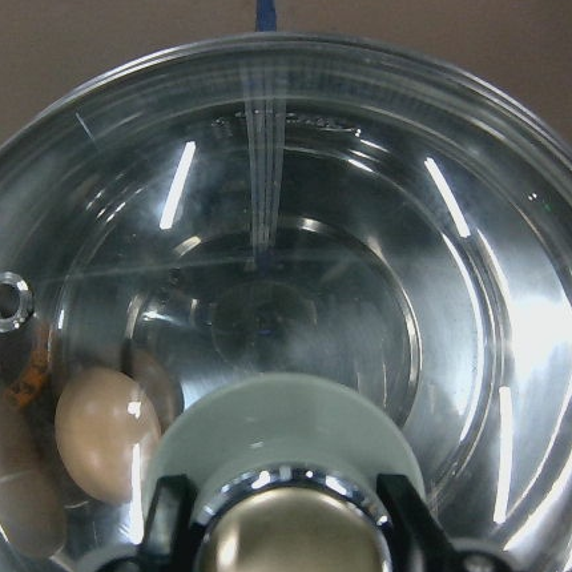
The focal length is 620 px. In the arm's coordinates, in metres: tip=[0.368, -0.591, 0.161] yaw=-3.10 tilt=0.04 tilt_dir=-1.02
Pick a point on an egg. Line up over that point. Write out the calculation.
Egg: pixel (107, 421)
Going straight down, the gripper lands at: (281, 510)
Gap right in the picture ~ -0.065 m
Gap up in the picture ~ -0.001 m
Picture right, in the arm's axes = (cos(yaw), sin(yaw)) = (cos(-3.10), sin(-3.10)) = (-0.999, -0.042)
Picture up, in the arm's axes = (-sin(yaw), cos(yaw)) = (0.042, -0.999)
Move = gap right * picture right + gap up * picture up = -0.065 * (-0.999, -0.042) + (-0.001) * (0.042, -0.999) = (0.065, 0.004) m
New position = tip + move = (0.368, -0.591) + (0.065, 0.004) = (0.433, -0.587) m
Length of the move = sqrt(0.065**2 + 0.004**2) = 0.065 m
Lined up before moving (within 0.02 m)? 0.065 >= 0.02, so no
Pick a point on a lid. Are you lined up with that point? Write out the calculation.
Lid: pixel (337, 210)
Going straight down, the gripper lands at: (281, 510)
Gap right in the picture ~ 0.031 m
Gap up in the picture ~ 0.081 m
Picture right, in the arm's axes = (cos(yaw), sin(yaw)) = (cos(-3.10), sin(-3.10)) = (-0.999, -0.042)
Picture up, in the arm's axes = (-sin(yaw), cos(yaw)) = (0.042, -0.999)
Move = gap right * picture right + gap up * picture up = 0.031 * (-0.999, -0.042) + 0.081 * (0.042, -0.999) = (-0.028, -0.082) m
New position = tip + move = (0.368, -0.591) + (-0.028, -0.082) = (0.340, -0.673) m
Length of the move = sqrt((-0.028)**2 + (-0.082)**2) = 0.087 m
Lined up (within 0.02 m)? 0.087 >= 0.02, so no
